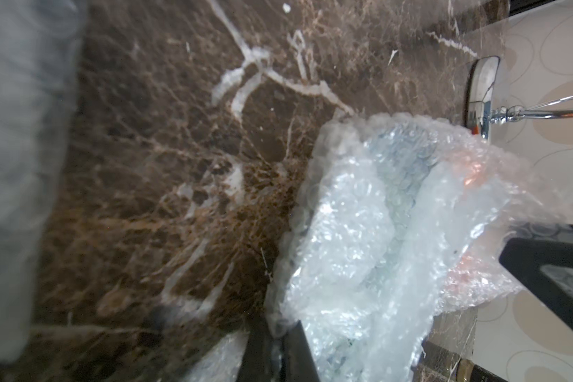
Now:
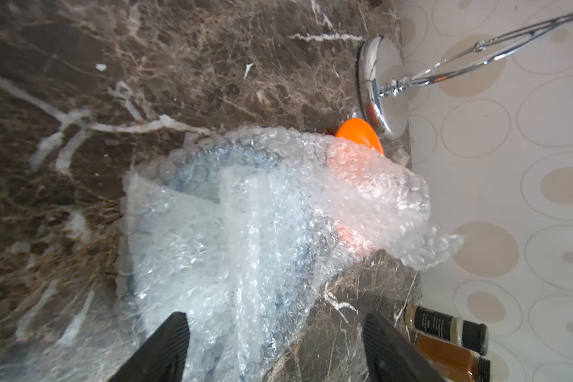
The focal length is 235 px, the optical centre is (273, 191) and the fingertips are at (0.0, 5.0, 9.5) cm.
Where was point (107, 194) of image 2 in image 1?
[265, 154]
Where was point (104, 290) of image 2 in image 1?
[242, 264]
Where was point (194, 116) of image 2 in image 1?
[345, 91]
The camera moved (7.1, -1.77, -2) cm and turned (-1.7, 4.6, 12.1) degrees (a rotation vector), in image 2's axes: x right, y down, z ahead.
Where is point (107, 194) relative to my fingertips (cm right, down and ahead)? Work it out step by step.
Match in image 1: (265, 154)
Lens distortion: small
Corrected for the turn = (265, 154) rotated by (1.7, -4.6, -12.1) degrees = (238, 151)
Shift in x = 238 - 107 = 131 px
Pixels from centre = 238 - 273 = -35 px
Depth = (focal length · move right - pixels from centre · move ahead) / shift = (235 · 7.1 - (-35) · (-2)) / 131 = (1668.5 - 70) / 131 = 1598.5 / 131 = 12.2 cm
Right of the camera = (x - centre x) · depth / focal length = (107 - 273) · 12.2 / 235 = -8.6 cm
Down from the camera = (y - centre y) · depth / focal length = (194 - 191) · 12.2 / 235 = 0.2 cm
From the fingertips = (right, down, depth) - fingertips = (-8.6, 0.2, 12.2) - (0.0, 5.0, 9.5) = (-8.6, -4.8, 2.7) cm
Is that point where the fingertips would close? no
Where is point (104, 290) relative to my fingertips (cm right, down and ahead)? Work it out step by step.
Match in image 1: (242, 264)
Lens distortion: small
Corrected for the turn = (242, 264) rotated by (1.7, -4.6, -12.1) degrees = (238, 264)
Shift in x = 238 - 104 = 134 px
Pixels from centre = 238 - 273 = -35 px
Depth = (focal length · move right - pixels from centre · move ahead) / shift = (235 · 7.1 - (-35) · (-2)) / 134 = (1668.5 - 70) / 134 = 1598.5 / 134 = 11.9 cm
Right of the camera ≈ -8.6 cm
Down from the camera ≈ 4.7 cm
From the fingertips = (right, down, depth) - fingertips = (-8.6, 4.7, 11.9) - (0.0, 5.0, 9.5) = (-8.6, -0.3, 2.4) cm
Is that point where the fingertips would close? no
